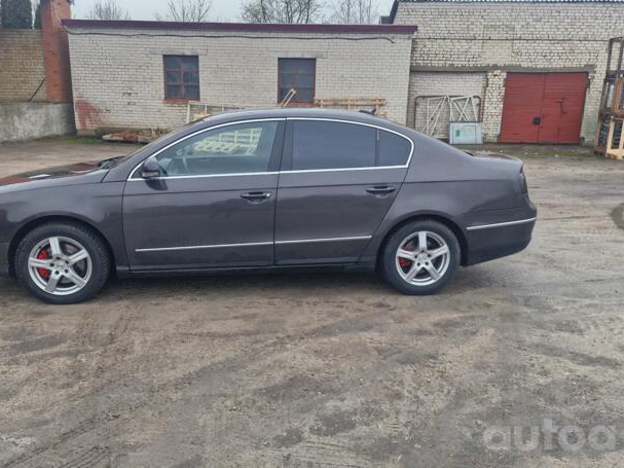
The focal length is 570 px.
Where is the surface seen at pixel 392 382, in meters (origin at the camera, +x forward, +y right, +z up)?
(3.49, 0.49, -0.91)

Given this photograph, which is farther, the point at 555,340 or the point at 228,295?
the point at 228,295

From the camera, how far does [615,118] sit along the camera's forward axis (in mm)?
15331

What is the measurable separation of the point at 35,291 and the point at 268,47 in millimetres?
14994

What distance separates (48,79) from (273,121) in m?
17.3

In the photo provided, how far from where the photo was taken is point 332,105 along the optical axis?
18.5 metres

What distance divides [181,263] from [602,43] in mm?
18620

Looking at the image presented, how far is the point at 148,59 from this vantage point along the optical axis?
717 inches

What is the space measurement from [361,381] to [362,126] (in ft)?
7.44

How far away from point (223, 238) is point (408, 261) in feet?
5.24

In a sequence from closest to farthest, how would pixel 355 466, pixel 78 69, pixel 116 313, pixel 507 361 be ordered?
1. pixel 355 466
2. pixel 507 361
3. pixel 116 313
4. pixel 78 69

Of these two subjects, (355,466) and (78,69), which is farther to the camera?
(78,69)

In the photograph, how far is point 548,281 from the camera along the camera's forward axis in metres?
5.38

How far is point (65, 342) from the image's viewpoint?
396 centimetres

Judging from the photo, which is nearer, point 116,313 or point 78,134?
point 116,313

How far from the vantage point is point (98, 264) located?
4563 mm

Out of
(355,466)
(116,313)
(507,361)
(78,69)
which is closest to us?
(355,466)

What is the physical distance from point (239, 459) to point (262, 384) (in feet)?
2.33

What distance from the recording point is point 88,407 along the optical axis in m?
3.16

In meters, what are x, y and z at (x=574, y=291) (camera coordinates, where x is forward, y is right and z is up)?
(5.09, 2.34, -0.51)

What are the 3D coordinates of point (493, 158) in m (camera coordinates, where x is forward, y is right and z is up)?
(5.18, 1.65, 0.68)

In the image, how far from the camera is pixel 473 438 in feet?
9.67

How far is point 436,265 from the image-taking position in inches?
195
